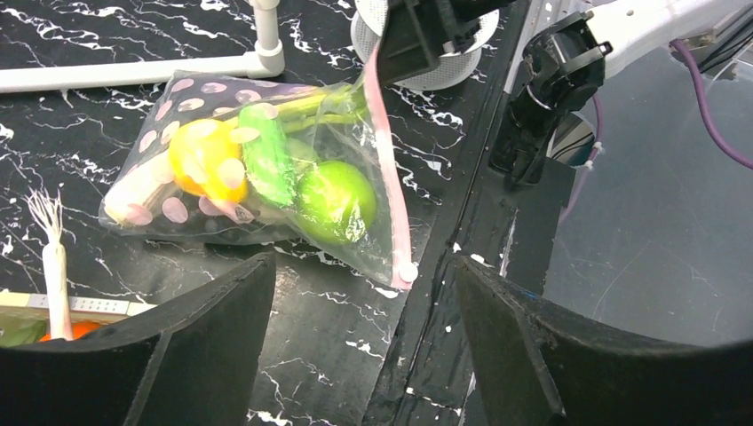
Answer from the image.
The left-right offset of the leek at (55, 275) with respect to the end effector is 9.8 inches to the left.
Depth-wise, along the approach, the leek at (55, 275) lies in front of the fingers by 3.0 inches.
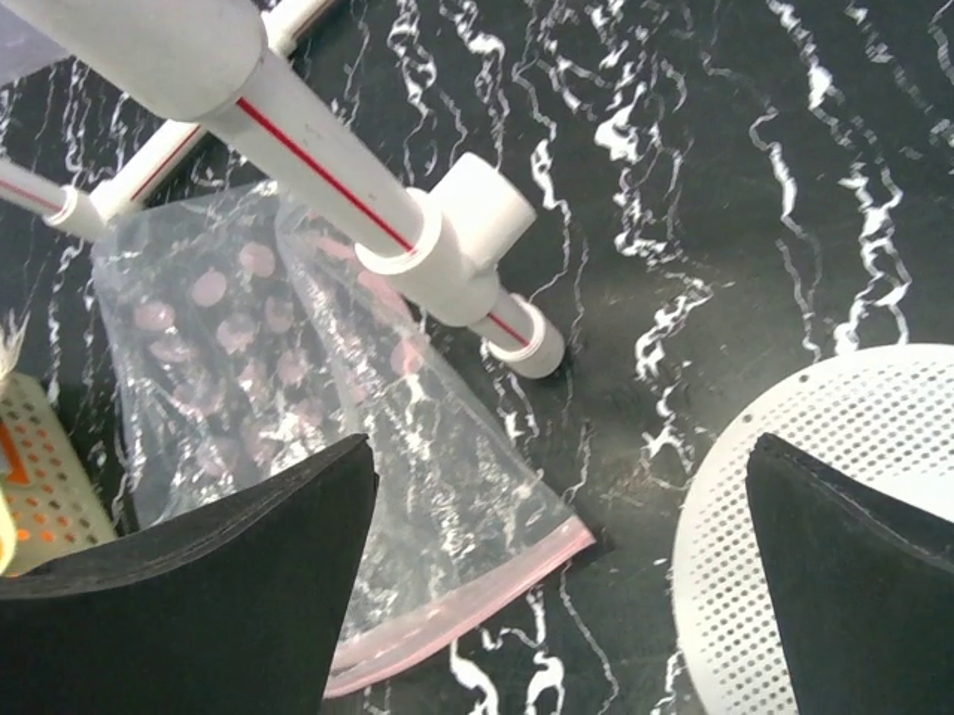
The left-right offset of the bag at (278, 374) with respect to the end effector is 6.7 inches to the left.
Depth-wise, along the approach, the bag at (278, 374) lies in front of the fingers by 6.5 inches.
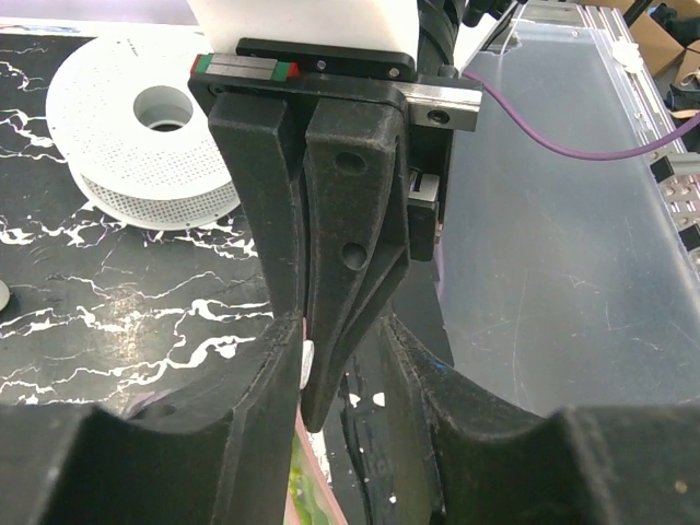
The left-right offset of the white spool with respect to the end effector is 7.2 inches to the left.
Depth-wise, along the approach, the white spool lies in front of the fingers by 11.5 inches.
